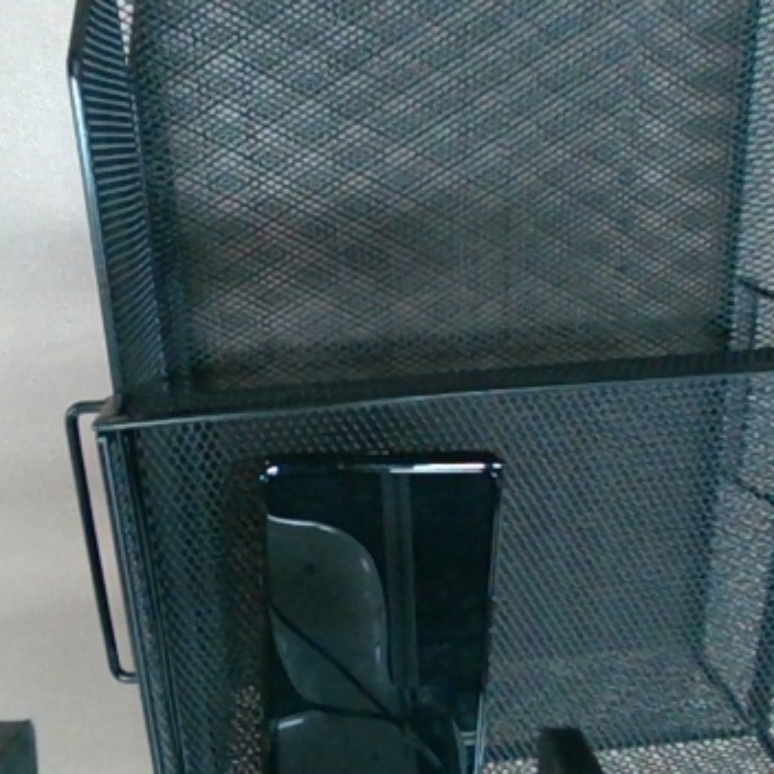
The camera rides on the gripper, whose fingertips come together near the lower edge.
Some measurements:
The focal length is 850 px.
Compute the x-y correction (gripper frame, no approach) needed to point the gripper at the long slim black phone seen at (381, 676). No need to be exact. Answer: Right 21 mm, down 25 mm.
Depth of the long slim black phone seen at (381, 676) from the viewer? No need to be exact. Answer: 261 mm.
